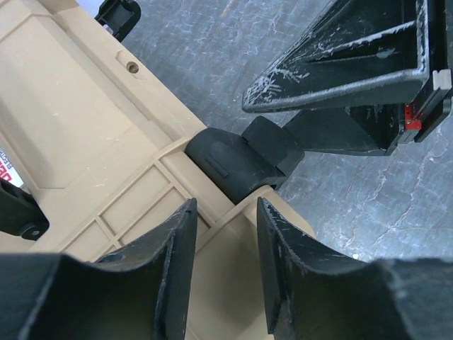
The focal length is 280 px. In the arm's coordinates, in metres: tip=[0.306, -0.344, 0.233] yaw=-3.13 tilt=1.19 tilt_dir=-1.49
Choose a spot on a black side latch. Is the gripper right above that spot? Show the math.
Black side latch: pixel (120, 14)
Spot straight below the gripper: (227, 208)
Gap right in the image: about -0.144 m
Gap up in the image: about 0.249 m
Image right, in the arm's axes = (cos(yaw), sin(yaw)) = (cos(-3.13), sin(-3.13)) = (-1.000, -0.012)
Image up, in the arm's axes = (-sin(yaw), cos(yaw)) = (0.012, -1.000)
Move = gap right * image right + gap up * image up = -0.144 * (-1.000, -0.012) + 0.249 * (0.012, -1.000) = (0.147, -0.247) m
Goal = tip + move = (0.306, -0.344) + (0.147, -0.247) = (0.453, -0.591) m
Distance to move = sqrt(0.147^2 + (-0.247)^2) = 0.287 m
Lined up (within 0.02 m)? 0.287 >= 0.02, so no
